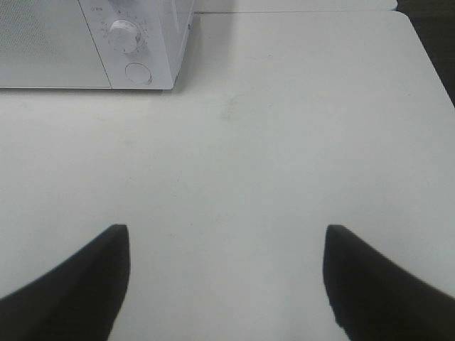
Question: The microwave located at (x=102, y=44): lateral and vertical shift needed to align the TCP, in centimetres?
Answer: Left by 15.6 cm and up by 4.3 cm.

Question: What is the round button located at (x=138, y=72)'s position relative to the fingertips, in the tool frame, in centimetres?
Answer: Left by 11.7 cm, up by 0.5 cm and forward by 41.2 cm.

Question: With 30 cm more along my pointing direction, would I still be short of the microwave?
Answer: Yes.

